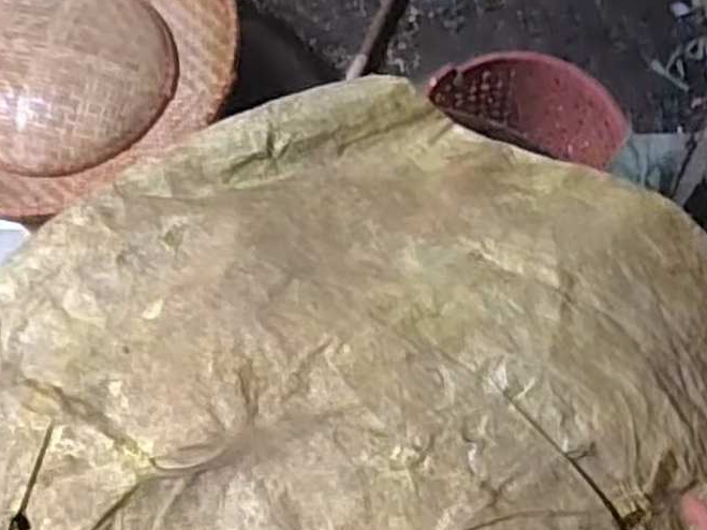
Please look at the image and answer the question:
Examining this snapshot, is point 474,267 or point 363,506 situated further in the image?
point 474,267

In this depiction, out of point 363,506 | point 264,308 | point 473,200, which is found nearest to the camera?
point 363,506

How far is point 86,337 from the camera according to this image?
660 millimetres

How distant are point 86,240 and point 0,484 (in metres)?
0.205

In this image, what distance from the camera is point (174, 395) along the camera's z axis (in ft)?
1.925

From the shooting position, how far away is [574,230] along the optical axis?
2.098 ft

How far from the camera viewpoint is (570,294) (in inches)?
23.44

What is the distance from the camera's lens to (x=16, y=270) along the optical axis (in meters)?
0.701

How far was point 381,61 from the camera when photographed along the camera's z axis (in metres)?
1.559

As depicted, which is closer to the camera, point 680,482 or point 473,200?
point 680,482

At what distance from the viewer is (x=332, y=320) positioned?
0.583m

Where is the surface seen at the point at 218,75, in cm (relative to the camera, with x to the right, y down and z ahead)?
(-20.0, -28.2, 133.6)

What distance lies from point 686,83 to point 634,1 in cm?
19.1

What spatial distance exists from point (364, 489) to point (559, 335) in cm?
17.3

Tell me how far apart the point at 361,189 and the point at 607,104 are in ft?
2.087

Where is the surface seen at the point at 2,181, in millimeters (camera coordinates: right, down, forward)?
(-541, -122, 1378)

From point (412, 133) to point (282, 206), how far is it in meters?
0.149

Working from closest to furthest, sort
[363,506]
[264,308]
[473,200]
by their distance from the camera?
[363,506]
[264,308]
[473,200]

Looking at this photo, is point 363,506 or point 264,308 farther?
point 264,308

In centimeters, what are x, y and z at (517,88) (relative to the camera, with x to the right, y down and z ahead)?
(24.9, -26.0, 126.5)

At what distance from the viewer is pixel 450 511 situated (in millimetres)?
518

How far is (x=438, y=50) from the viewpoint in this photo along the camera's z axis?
1.572 m

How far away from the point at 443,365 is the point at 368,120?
27.6cm
